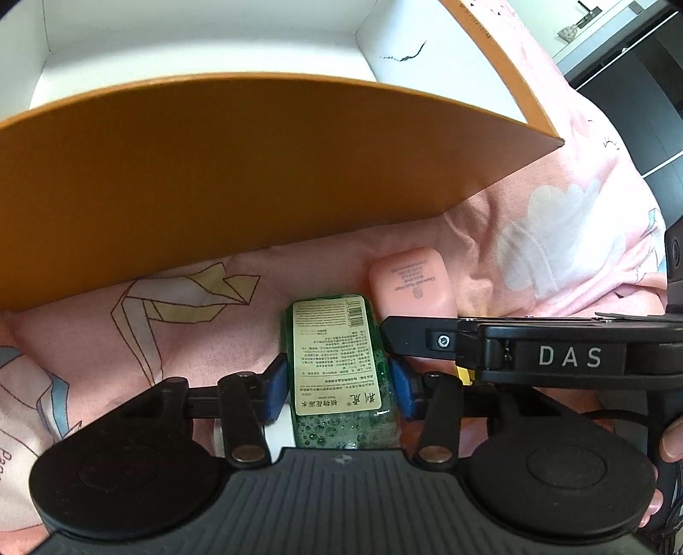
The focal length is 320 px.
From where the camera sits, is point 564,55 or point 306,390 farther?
point 564,55

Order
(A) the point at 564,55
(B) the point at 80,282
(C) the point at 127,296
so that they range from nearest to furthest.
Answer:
(B) the point at 80,282, (C) the point at 127,296, (A) the point at 564,55

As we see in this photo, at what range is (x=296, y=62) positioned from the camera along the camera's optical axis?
21.0 centimetres

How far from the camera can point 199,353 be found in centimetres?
13.8

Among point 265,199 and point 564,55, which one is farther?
point 564,55

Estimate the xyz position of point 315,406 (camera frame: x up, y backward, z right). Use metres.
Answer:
(-0.048, -0.121, -0.011)

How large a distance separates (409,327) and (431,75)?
194 millimetres

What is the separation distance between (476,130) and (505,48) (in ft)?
0.816

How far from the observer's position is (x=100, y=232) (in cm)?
7.8

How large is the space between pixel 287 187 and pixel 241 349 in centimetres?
8.2

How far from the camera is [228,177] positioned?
84 mm

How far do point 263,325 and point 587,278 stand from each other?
26.5 centimetres

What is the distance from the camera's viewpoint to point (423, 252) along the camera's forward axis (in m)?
0.169

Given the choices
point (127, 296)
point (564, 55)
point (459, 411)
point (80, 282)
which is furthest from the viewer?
point (564, 55)

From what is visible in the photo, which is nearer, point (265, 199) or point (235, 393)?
point (235, 393)

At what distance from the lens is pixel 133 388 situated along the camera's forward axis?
120 millimetres

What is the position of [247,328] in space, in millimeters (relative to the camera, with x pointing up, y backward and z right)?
(-21, -152, -47)

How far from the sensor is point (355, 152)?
9.5 centimetres

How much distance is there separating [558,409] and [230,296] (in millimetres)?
148

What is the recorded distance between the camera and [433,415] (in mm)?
75

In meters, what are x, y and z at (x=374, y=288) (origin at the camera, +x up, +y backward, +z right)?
(-0.002, -0.168, 0.017)

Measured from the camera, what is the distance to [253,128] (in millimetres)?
66

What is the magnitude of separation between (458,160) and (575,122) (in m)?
0.215
